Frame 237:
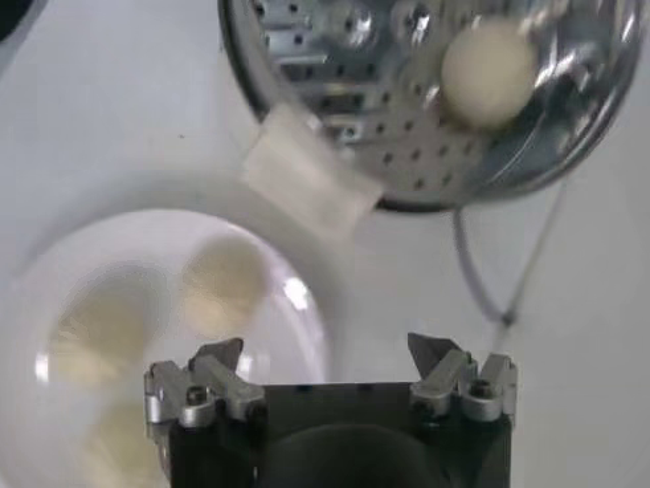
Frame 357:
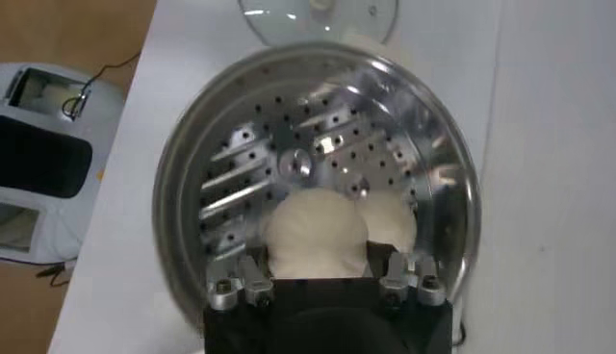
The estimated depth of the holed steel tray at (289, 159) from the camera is 35.6cm.
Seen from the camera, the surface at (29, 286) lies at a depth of 105.6cm.
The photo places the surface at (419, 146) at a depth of 35.4cm.
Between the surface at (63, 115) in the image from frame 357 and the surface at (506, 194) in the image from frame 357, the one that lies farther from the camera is the surface at (63, 115) in the image from frame 357.
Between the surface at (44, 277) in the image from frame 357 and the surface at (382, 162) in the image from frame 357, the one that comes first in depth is the surface at (382, 162) in the image from frame 357.
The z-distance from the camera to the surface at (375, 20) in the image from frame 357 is 55.9cm.
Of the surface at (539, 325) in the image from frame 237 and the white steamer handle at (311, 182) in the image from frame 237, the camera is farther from the surface at (539, 325) in the image from frame 237.
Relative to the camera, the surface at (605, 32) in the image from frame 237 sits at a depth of 33.0cm.
